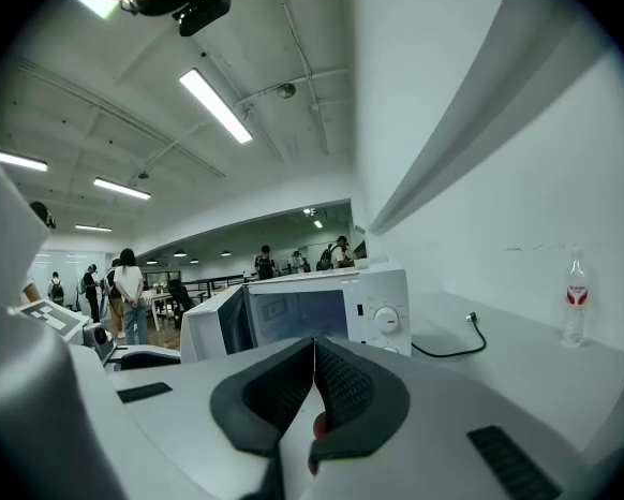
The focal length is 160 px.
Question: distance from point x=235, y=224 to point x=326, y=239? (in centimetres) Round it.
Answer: around 238 centimetres

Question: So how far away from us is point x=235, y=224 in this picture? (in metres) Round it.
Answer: around 3.30 metres

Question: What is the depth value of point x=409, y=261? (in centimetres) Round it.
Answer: around 139 centimetres

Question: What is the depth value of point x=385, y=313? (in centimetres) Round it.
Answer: around 24 centimetres

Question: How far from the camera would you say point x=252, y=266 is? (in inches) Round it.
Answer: around 178 inches

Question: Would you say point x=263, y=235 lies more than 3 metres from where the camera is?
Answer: yes

